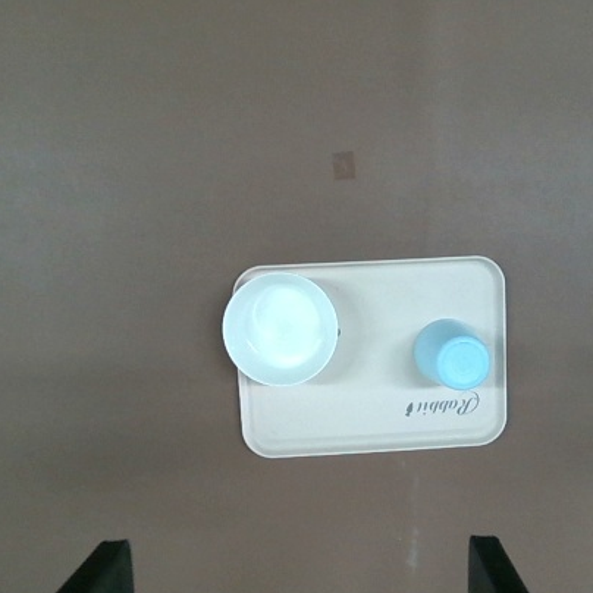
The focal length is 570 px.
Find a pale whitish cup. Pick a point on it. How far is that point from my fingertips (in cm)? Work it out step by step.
Where the fingertips would meet: at (303, 548), depth ≈ 16.4 cm
Pale whitish cup: at (281, 319), depth ≈ 62.6 cm
Forward = object depth − fingertip depth = 62.6 − 16.4 = 46.2 cm
Right of the fingertips ≈ -5.4 cm
Down from the fingertips ≈ -7.8 cm
Total distance = √(forward² + right² + down²) = √(46.2² + (-5.4)² + (-7.8)²) = 47.2 cm
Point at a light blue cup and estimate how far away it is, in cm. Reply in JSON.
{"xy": [449, 355], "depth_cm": 56.8}
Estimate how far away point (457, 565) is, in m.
0.687
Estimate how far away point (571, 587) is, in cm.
69.7
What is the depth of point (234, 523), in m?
0.669
